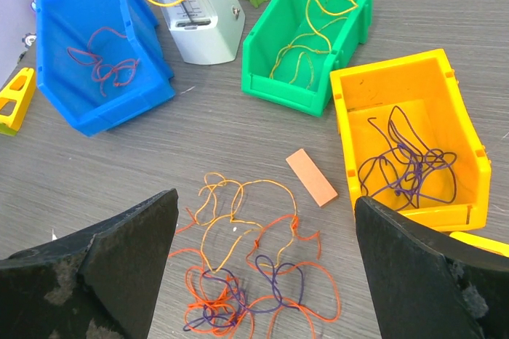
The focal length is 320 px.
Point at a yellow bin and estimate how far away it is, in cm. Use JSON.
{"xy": [411, 62], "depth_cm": 33.0}
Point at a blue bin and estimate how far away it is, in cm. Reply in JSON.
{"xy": [106, 110], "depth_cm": 44.9}
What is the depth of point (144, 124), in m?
0.491
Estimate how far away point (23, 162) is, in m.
0.527
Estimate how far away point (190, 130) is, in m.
0.465
